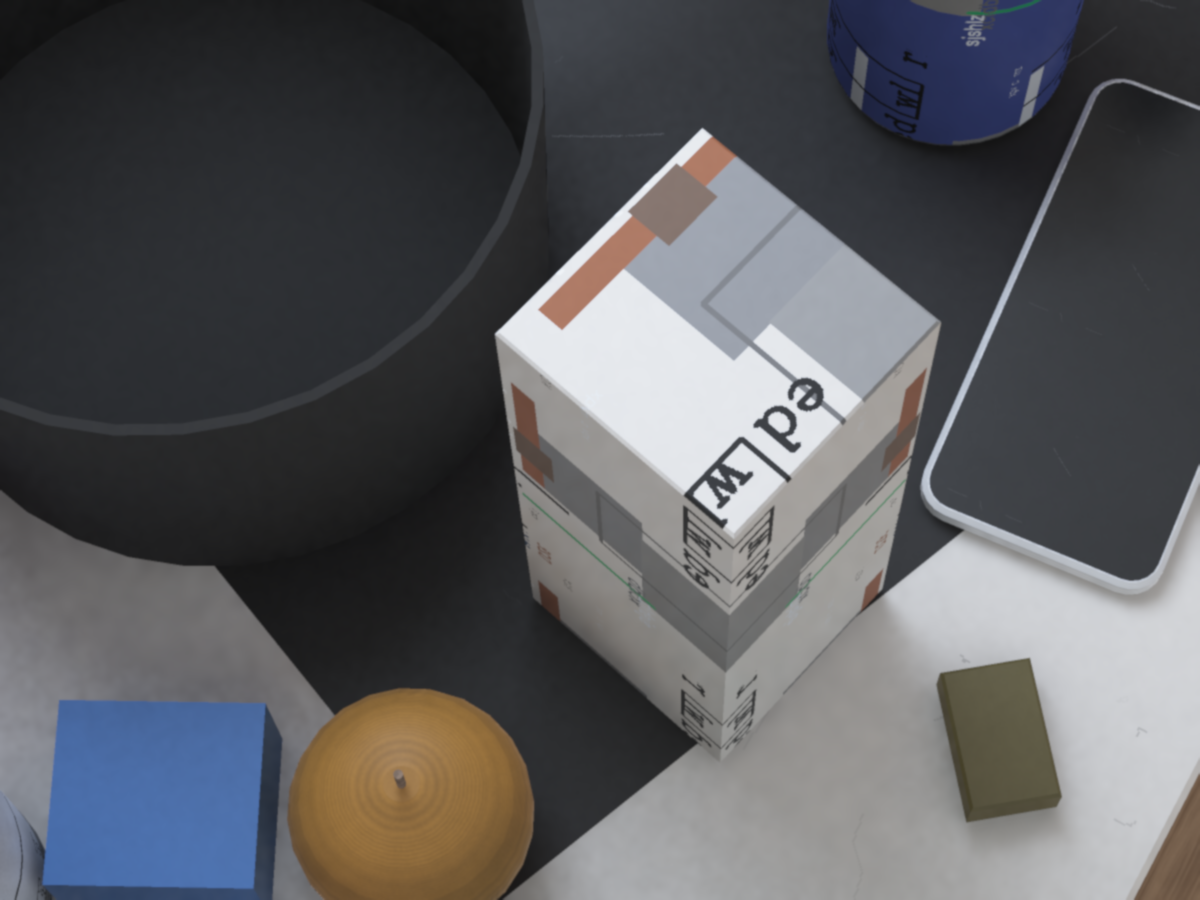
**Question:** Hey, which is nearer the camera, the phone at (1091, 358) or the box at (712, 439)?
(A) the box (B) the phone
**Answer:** A

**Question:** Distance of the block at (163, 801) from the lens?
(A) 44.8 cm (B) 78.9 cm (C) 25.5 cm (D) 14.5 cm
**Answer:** B

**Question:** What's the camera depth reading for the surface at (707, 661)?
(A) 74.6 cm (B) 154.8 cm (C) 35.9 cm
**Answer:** A

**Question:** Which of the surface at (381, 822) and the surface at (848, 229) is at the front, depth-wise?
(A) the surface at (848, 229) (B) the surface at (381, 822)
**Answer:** B

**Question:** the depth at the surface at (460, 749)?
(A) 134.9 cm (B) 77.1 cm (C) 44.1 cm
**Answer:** B

